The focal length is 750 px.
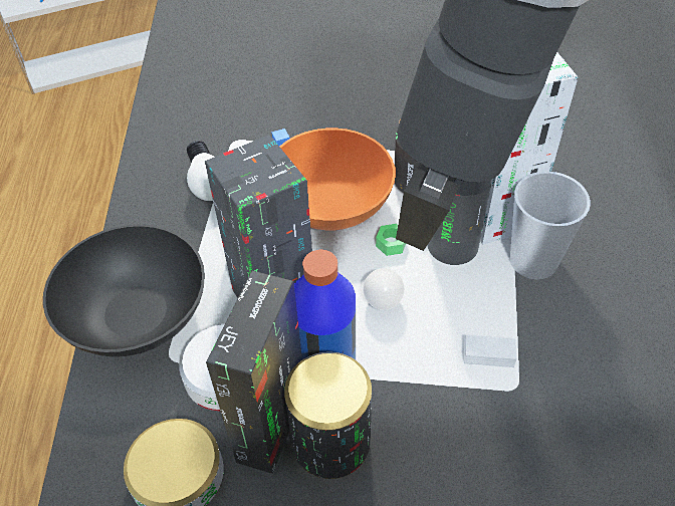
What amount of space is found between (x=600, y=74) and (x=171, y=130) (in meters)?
0.61

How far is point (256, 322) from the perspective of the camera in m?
0.59

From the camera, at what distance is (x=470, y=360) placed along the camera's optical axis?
767 millimetres

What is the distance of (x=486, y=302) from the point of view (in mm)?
820

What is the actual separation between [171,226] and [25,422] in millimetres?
1012

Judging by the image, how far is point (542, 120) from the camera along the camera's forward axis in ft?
2.43

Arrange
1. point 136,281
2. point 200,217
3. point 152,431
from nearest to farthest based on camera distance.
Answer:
point 152,431 → point 136,281 → point 200,217

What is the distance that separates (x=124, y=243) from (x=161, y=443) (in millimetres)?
248

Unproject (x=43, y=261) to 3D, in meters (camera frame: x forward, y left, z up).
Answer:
(1.971, 0.758, -0.022)

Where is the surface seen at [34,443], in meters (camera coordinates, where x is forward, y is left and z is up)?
(1.653, 0.655, -0.412)

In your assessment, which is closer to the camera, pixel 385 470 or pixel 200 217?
pixel 385 470

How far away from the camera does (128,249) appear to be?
841 mm

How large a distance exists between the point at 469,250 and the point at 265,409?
0.33 meters

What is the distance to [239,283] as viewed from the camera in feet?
2.57

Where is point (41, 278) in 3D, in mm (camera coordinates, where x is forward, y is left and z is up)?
(1936, 750, -65)

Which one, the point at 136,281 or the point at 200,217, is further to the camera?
the point at 200,217

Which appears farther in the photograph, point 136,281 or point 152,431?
point 136,281

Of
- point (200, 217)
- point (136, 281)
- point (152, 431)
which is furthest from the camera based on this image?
point (200, 217)

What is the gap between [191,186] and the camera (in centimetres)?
89.4

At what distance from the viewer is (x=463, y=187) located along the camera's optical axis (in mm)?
755

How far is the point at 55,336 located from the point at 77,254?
110.2cm

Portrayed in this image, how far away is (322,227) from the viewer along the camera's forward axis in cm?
84.5

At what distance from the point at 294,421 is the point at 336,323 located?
3.72 inches
